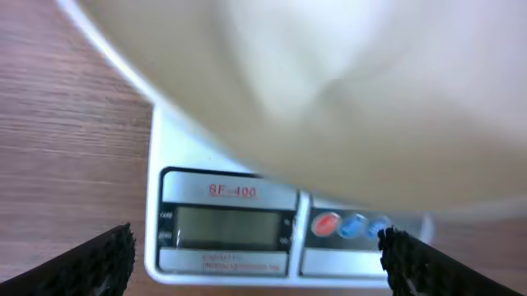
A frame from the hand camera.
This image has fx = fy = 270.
**Question:** Distance of the scale seen at (x=244, y=231) from the lens?
**Answer:** 133mm

**Question:** Camera distance of the blank grey display?
**Answer:** 130mm

**Question:** From the image, estimate how long the blank grey display really is.
**Answer:** 50mm

